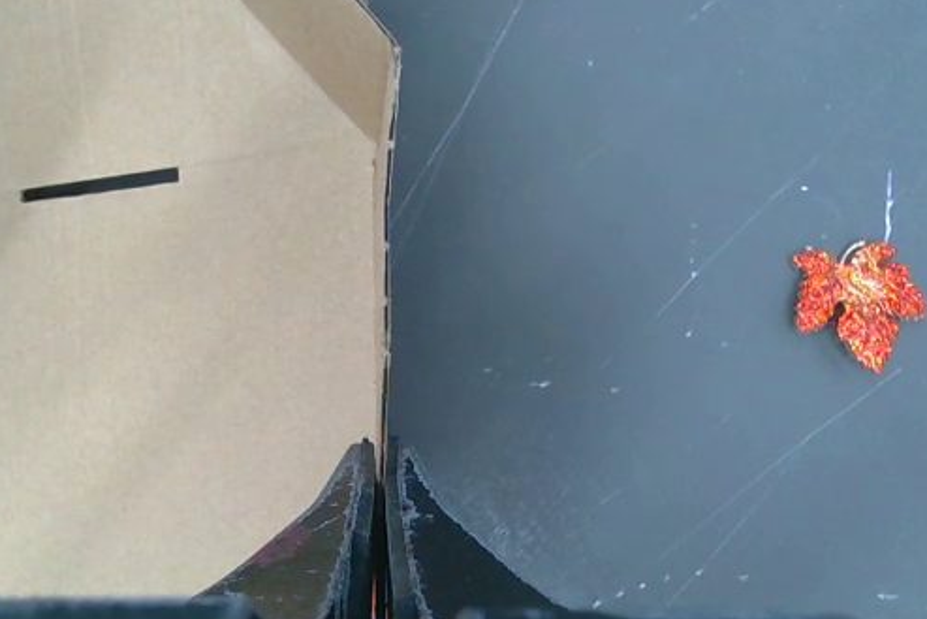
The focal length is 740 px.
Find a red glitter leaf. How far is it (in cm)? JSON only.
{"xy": [873, 288], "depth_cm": 25.0}
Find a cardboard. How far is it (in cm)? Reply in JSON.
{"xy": [70, 396], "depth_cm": 23.2}
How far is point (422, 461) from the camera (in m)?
0.252
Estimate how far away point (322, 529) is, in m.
0.099
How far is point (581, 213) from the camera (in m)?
0.254
